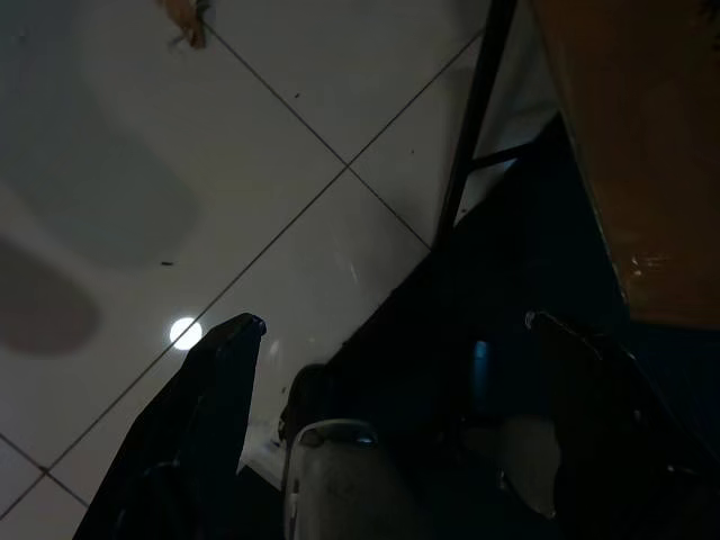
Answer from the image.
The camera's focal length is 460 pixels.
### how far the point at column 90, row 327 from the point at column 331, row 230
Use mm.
346 mm

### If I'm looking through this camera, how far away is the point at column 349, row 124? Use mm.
678 mm

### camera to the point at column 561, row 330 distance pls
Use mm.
100 mm

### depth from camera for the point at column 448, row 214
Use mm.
618 mm

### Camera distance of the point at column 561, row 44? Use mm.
270 mm

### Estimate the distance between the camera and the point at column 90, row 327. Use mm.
598 mm

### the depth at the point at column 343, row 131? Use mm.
676 mm

